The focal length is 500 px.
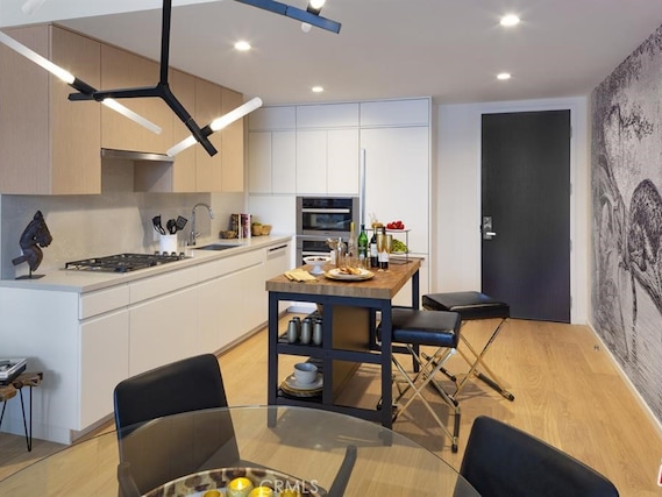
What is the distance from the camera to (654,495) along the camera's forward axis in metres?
2.26

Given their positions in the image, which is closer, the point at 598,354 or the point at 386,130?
the point at 598,354

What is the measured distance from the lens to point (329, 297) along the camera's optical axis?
8.79 ft

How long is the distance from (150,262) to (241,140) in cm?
200

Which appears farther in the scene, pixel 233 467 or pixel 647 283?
pixel 647 283

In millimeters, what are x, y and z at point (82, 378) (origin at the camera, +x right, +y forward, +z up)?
(-1357, 2752, -711)

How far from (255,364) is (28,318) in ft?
5.63

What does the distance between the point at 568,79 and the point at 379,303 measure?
304 centimetres

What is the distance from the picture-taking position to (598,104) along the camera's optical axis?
449 cm

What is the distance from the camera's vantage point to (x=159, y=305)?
11.0ft

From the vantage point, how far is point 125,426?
5.43ft

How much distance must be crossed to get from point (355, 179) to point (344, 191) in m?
0.17

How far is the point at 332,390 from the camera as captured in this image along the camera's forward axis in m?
2.81

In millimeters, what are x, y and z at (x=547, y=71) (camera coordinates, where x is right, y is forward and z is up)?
(1767, 4032, 1443)

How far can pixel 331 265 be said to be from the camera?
3268 mm

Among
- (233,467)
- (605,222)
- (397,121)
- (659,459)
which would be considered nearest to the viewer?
(233,467)

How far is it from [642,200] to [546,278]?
230 centimetres

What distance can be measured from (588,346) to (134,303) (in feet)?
12.5

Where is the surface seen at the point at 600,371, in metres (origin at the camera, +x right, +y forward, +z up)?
(2.09, 3.81, -0.95)

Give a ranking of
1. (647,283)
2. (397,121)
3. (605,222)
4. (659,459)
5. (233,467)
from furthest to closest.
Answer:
(397,121) > (605,222) > (647,283) > (659,459) > (233,467)

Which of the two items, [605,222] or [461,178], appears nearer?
[605,222]

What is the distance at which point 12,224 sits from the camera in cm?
303

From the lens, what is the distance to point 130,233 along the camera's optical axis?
4.00 m
